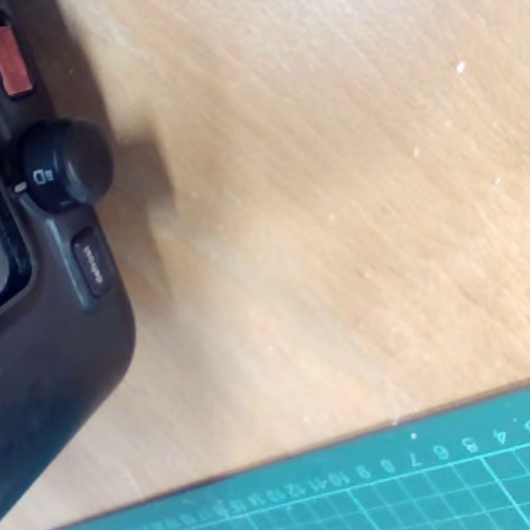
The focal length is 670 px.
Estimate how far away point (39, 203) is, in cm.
26.8
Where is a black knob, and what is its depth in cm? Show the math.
Pixel: (68, 165)
Edges: (24, 174), (111, 153)
Apparent size = √((111 - 24)² + (174 - 153)²) = 89 px
Real size ≈ 3.7 cm
Depth = focal length × real size / apparent size = 670 × 3.7 / 89 = 27.9 cm
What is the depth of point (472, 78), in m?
0.239
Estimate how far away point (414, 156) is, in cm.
26.1
